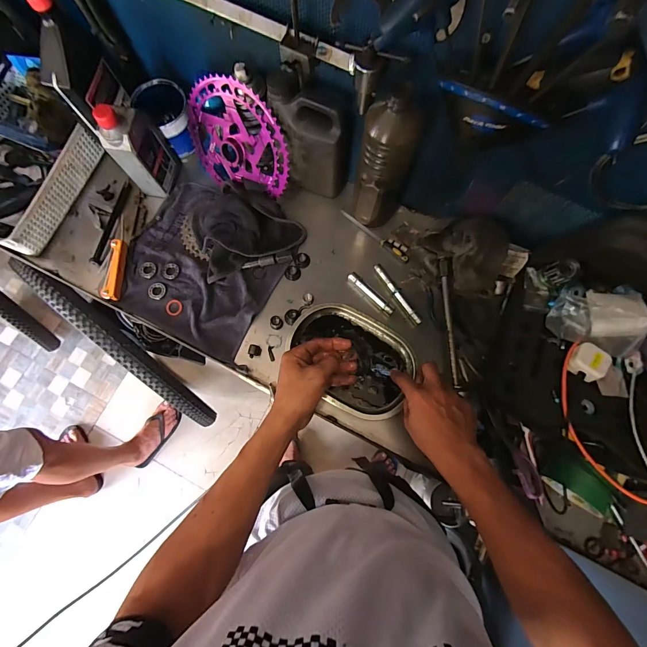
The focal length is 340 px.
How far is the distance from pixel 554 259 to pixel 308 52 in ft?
1.57

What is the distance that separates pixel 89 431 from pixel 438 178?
1551 millimetres

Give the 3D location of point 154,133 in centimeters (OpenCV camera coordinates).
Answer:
(-29.5, -33.2, 59.3)

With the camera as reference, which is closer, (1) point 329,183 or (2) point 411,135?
(2) point 411,135

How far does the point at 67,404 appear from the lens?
1399 millimetres

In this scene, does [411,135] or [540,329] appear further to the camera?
[540,329]

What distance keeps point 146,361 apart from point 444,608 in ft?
2.44

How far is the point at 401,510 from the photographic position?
0.48 m

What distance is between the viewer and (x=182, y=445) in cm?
136.3

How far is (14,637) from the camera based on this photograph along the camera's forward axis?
129.0cm

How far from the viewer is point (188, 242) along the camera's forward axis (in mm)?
638

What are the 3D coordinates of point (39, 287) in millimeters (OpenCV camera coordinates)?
(-641, -81, 765)

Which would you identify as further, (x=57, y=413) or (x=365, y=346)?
(x=57, y=413)

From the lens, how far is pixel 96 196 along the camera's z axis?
2.201ft

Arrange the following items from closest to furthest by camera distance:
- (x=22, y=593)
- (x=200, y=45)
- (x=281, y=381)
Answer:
1. (x=281, y=381)
2. (x=200, y=45)
3. (x=22, y=593)

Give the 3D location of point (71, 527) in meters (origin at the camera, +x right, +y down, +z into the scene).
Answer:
(-1.002, 0.812, 1.348)

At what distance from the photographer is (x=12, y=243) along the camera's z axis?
1.876ft

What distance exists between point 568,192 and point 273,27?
451mm

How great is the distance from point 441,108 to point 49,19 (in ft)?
1.84

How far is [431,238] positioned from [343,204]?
0.19m

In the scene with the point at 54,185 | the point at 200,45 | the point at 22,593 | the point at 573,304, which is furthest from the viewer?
the point at 22,593

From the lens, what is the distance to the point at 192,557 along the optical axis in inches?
13.64

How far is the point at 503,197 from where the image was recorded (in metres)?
0.53
